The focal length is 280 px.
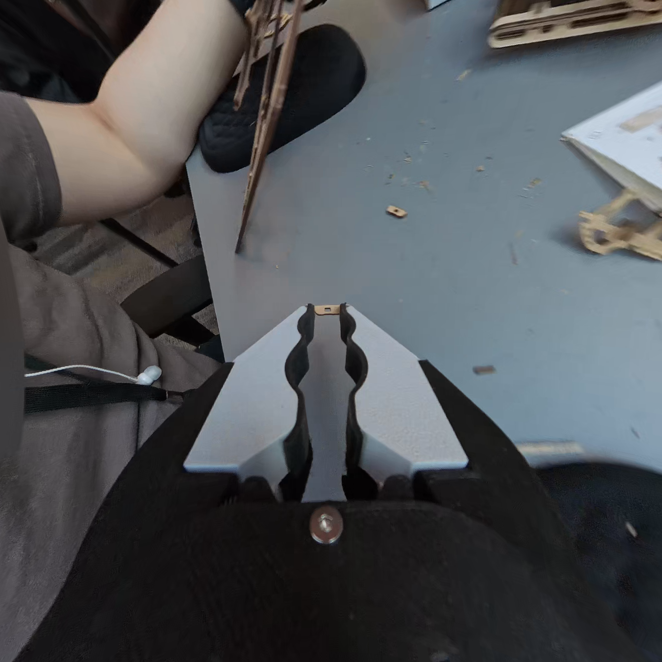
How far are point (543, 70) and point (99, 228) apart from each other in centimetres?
231.5

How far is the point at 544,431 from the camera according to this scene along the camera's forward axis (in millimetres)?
138

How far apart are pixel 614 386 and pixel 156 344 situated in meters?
0.356

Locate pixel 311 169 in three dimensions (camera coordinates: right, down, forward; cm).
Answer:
(-1.8, -14.6, 25.1)

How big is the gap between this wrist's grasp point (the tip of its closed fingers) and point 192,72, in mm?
299

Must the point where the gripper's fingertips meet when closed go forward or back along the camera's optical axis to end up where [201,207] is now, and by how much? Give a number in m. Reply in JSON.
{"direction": "forward", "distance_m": 0.134}

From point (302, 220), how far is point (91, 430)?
0.713 ft

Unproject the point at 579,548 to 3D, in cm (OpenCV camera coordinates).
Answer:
(9.6, 8.5, 10.8)

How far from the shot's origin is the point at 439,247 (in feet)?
0.613

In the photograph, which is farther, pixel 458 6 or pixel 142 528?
pixel 458 6

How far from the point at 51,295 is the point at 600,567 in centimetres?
35.9

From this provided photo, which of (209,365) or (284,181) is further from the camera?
(209,365)

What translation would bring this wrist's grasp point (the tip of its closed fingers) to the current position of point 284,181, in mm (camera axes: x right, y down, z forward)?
(-42, -126, 105)

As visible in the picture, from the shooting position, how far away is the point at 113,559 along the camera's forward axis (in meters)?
0.049

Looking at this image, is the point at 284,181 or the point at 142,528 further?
the point at 284,181

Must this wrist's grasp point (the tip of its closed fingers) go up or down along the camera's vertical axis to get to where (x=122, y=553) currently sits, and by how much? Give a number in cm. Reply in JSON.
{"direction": "down", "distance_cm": 5.3}

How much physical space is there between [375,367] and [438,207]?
0.156 m

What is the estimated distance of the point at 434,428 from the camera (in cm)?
7.2

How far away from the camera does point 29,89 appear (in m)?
0.738

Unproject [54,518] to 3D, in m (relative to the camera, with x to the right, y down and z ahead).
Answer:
(-0.155, 0.105, 0.156)

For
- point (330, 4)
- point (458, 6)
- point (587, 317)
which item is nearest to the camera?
point (587, 317)

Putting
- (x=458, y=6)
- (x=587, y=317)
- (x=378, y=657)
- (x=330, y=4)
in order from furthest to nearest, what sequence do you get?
(x=330, y=4), (x=458, y=6), (x=587, y=317), (x=378, y=657)

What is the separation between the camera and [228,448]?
0.067 m

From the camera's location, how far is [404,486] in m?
0.059

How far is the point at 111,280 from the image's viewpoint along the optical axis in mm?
1554

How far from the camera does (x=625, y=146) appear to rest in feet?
0.526

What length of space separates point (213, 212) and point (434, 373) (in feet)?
0.906
